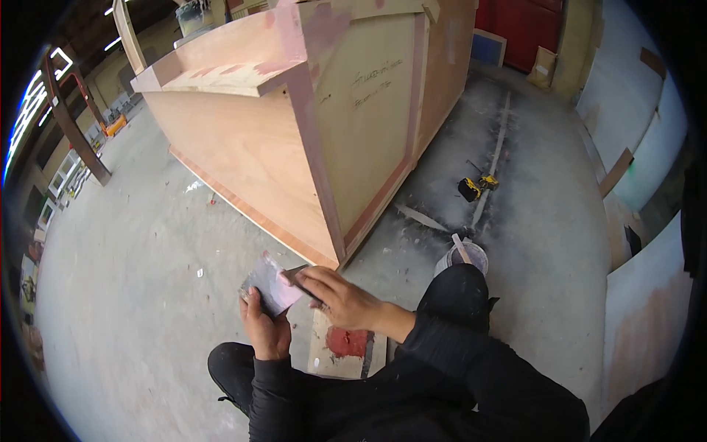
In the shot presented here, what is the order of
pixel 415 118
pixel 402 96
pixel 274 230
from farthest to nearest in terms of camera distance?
pixel 274 230 → pixel 415 118 → pixel 402 96

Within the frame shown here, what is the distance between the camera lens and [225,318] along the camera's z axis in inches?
32.31

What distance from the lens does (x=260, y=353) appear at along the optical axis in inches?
12.10

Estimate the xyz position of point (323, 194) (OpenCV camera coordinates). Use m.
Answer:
(-0.066, -0.058, 0.522)

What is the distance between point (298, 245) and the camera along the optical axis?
2.942 ft

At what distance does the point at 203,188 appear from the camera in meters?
1.254

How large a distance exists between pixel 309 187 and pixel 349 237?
0.371 meters

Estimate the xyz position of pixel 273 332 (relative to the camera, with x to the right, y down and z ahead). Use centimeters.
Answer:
(-13.0, 18.7, 32.8)

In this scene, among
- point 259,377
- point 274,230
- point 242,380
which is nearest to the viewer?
point 259,377

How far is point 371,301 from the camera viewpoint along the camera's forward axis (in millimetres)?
380

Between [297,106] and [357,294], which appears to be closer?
[297,106]

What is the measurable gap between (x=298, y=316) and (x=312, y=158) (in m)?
0.653

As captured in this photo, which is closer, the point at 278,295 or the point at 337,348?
the point at 278,295

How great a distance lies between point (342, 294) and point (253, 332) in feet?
0.534

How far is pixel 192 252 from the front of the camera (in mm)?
1017

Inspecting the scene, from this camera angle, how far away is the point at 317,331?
2.561 feet

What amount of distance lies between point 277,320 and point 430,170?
1.078 m

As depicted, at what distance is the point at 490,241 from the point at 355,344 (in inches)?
30.11

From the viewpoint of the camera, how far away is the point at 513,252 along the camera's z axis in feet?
2.910

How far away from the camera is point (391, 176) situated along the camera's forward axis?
3.197 feet

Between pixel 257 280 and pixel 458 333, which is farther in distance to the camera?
pixel 257 280

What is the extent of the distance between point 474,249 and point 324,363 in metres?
0.690

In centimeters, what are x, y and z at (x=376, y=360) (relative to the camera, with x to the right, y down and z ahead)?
(8.8, 50.5, 70.2)
